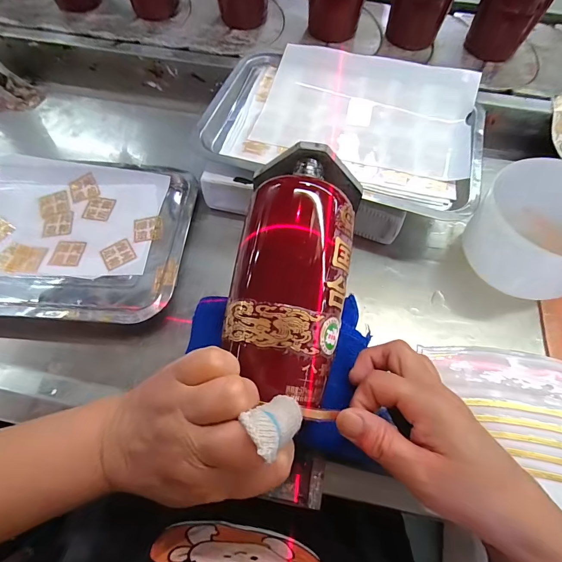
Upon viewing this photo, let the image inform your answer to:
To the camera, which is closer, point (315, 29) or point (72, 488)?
point (72, 488)

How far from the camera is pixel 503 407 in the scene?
302mm

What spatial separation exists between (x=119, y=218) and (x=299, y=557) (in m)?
0.37

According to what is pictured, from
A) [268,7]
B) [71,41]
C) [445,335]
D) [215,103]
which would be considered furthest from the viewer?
[268,7]

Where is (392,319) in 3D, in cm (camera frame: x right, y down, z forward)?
(11.2, 3.8, 34.1)

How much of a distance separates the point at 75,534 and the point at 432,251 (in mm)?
439

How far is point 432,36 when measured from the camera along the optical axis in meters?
0.50

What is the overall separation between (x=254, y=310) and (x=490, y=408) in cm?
24.1

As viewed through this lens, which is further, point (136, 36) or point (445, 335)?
point (136, 36)

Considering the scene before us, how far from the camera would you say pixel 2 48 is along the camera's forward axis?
1.611ft

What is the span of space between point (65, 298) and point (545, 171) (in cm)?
53.2

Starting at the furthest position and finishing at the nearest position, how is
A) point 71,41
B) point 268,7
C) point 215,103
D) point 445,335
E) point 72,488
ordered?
1. point 268,7
2. point 71,41
3. point 215,103
4. point 445,335
5. point 72,488

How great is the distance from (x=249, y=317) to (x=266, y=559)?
16.0 centimetres

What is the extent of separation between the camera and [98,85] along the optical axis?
524mm

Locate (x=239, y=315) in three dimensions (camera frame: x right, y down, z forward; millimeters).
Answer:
(-27, 23, 220)

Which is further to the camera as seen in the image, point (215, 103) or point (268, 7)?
point (268, 7)

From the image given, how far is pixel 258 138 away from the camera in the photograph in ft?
1.26

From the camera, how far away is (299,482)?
261 millimetres

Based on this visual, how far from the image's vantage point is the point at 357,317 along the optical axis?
338 millimetres

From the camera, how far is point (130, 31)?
1.675 ft

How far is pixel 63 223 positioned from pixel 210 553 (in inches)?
14.16

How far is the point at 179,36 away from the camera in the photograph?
1.664 ft

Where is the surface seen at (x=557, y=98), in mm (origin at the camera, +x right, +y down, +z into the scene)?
(365, -241, 448)
